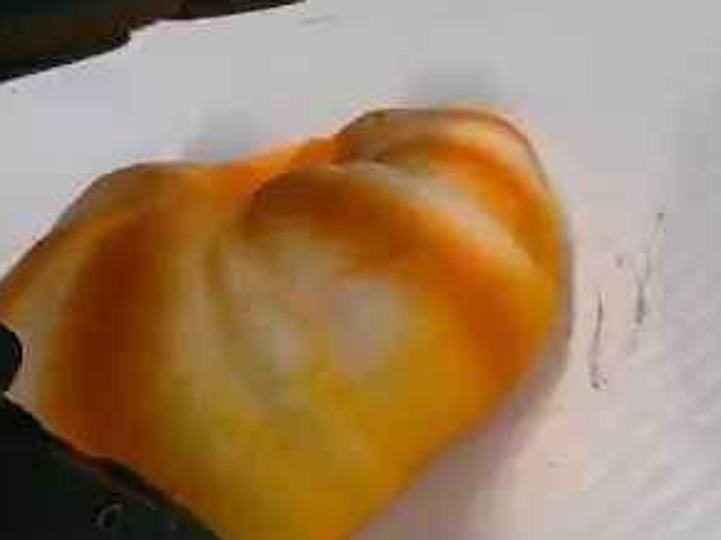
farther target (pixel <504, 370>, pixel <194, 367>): Pixel <504, 370>
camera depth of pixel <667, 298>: 18.5 cm
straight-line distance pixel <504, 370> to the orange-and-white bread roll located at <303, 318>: 3.7 cm
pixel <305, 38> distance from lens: 29.0 cm
